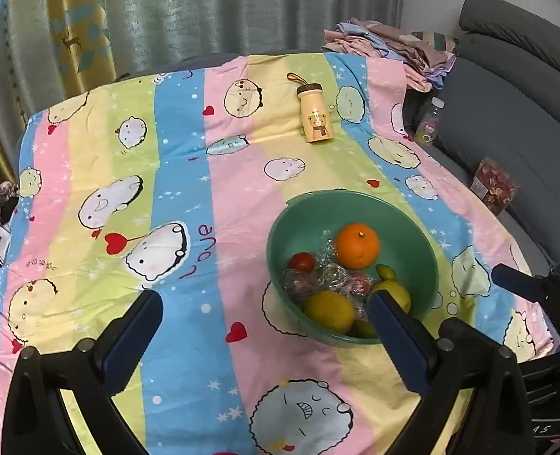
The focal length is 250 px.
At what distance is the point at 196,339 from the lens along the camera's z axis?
0.876 ft

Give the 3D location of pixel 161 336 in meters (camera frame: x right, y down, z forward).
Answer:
(-0.148, 0.139, 0.266)

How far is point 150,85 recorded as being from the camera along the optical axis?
46.3 centimetres

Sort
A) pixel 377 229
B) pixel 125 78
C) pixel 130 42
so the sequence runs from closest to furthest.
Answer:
pixel 377 229, pixel 125 78, pixel 130 42

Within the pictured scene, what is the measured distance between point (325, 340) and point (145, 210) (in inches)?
14.92

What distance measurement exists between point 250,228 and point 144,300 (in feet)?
0.97

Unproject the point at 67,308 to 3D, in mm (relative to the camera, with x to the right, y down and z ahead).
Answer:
(-323, 128, 256)

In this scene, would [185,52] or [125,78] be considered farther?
[185,52]

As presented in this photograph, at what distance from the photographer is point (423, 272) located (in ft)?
0.90

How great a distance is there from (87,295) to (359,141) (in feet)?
2.22

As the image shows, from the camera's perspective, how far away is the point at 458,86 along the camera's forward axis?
0.54m

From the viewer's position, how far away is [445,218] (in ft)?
1.39

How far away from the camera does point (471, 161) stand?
0.54 meters

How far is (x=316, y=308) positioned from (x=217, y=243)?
187 millimetres

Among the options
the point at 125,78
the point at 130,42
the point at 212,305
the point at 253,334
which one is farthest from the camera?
the point at 130,42

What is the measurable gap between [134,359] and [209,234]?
31.5cm

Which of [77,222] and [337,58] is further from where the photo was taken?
[337,58]

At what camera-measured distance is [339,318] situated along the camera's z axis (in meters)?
0.24

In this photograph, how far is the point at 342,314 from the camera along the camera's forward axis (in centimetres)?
24.4

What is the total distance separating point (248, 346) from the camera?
263 mm

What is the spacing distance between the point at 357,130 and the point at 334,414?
663 millimetres

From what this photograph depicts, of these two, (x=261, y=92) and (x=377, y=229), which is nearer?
(x=377, y=229)

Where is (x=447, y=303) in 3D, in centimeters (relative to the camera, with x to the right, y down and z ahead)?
(25.2, 11.4, 29.4)
